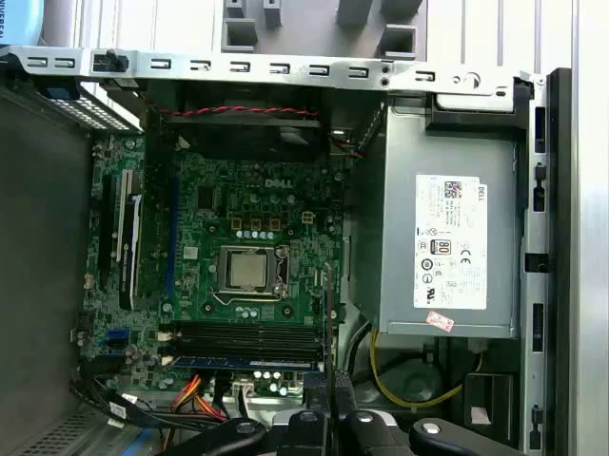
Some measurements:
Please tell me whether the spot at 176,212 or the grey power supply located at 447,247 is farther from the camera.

spot at 176,212

